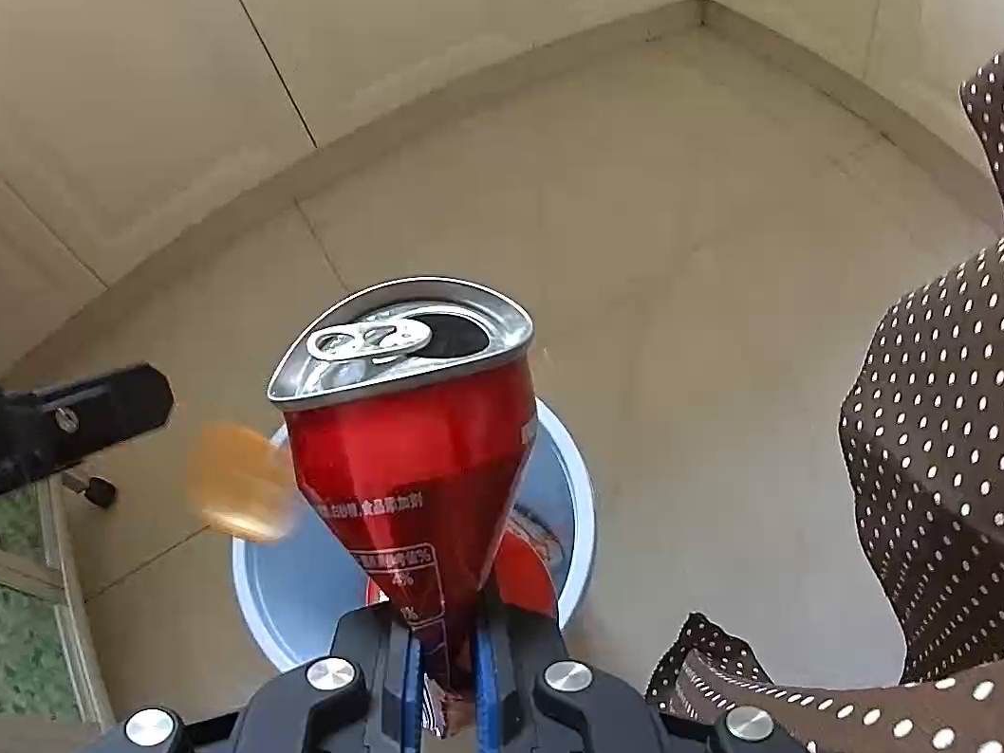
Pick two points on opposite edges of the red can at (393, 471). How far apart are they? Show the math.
Actual span ≈ 3.8 cm
Opposite edges: (290, 446), (512, 500)
Span in the image = sqrt((512 - 290)^2 + (500 - 446)^2) = 228 px
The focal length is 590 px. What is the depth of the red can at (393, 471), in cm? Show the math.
Distance = focal length * actual span / span in the image = 590 * 3.8 / 228 = 9.8 cm
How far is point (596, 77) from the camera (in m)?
0.93
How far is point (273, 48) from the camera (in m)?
0.70
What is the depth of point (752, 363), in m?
0.63
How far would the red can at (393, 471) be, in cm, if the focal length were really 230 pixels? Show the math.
Distance = focal length * actual span / span in the image = 230 * 3.8 / 228 = 3.8 cm
